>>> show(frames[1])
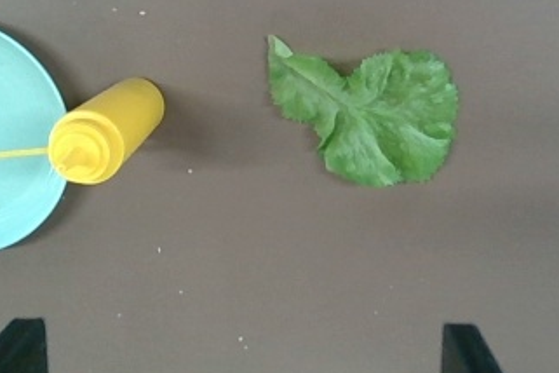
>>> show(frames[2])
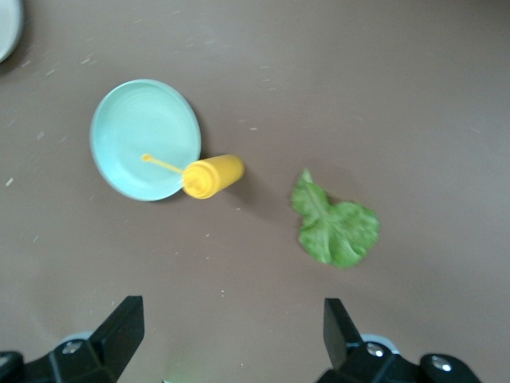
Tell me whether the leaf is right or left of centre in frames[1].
right
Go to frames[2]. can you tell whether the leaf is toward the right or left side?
right
